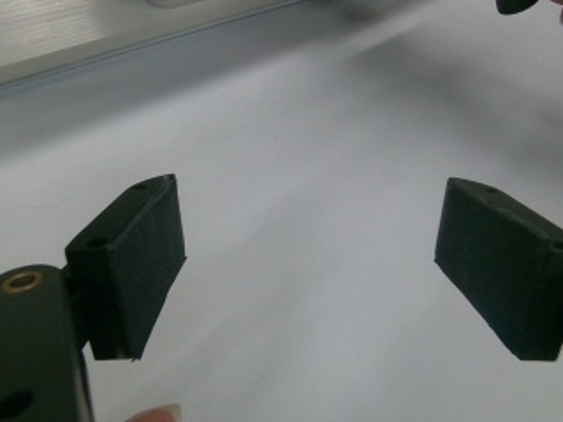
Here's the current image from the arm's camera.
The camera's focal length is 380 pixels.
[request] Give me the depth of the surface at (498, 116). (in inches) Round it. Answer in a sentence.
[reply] Seen from the camera, the surface at (498, 116) lies at a depth of 11 in.
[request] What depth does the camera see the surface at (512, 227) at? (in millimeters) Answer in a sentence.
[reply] The surface at (512, 227) sits 80 mm from the camera.
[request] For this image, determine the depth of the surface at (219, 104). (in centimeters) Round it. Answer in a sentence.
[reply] Measured from the camera, the surface at (219, 104) is 23 cm away.
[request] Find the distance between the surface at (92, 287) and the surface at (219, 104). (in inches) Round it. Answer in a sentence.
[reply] A straight line from the surface at (92, 287) to the surface at (219, 104) would be 7 in long.
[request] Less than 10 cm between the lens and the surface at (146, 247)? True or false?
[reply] true
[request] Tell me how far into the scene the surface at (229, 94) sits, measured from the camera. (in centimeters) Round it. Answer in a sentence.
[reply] Seen from the camera, the surface at (229, 94) lies at a depth of 23 cm.
